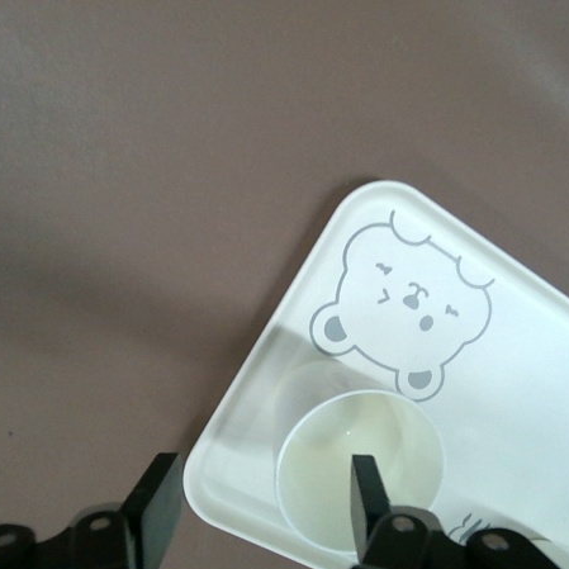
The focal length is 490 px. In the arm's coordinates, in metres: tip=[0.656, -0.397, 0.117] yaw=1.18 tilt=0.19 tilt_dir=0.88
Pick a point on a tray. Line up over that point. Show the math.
Tray: at (565, 427)
Spot straight below the gripper: (239, 393)
Offset right in the picture ≈ 0.209 m
Offset up in the picture ≈ -0.040 m
Picture right, in the arm's axes = (cos(yaw), sin(yaw)) = (cos(1.18), sin(1.18)) = (0.381, 0.925)
Picture up, in the arm's axes = (-sin(yaw), cos(yaw)) = (-0.925, 0.381)
Move = offset right × picture right + offset up × picture up = 0.209 × (0.381, 0.925) + (-0.040) × (-0.925, 0.381) = (0.117, 0.178) m
Target = tip + move = (0.656, -0.397) + (0.117, 0.178) = (0.773, -0.219) m
Length of the move = √(0.117² + 0.178²) = 0.213 m
Lined up before moving (within 0.02 m)? 0.213 ≥ 0.02, so no
